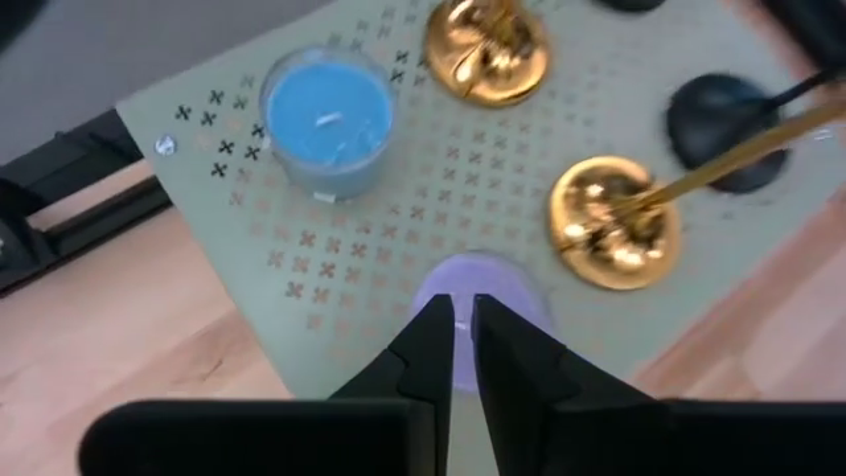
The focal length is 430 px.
Q1. With depth held fixed, what translation aligns the gripper with the blue candle jar?
(a) 1.9 in to the right / 2.1 in up
(b) 1.9 in to the left / 2.1 in down
(c) 1.9 in to the left / 2.1 in up
(d) 1.9 in to the right / 2.1 in down
A1. (c) 1.9 in to the left / 2.1 in up

Q2. Tell me the along-axis distance from the gripper's tips to the blue candle jar.
(a) 3.2 in
(b) 1.9 in
A2. (a) 3.2 in

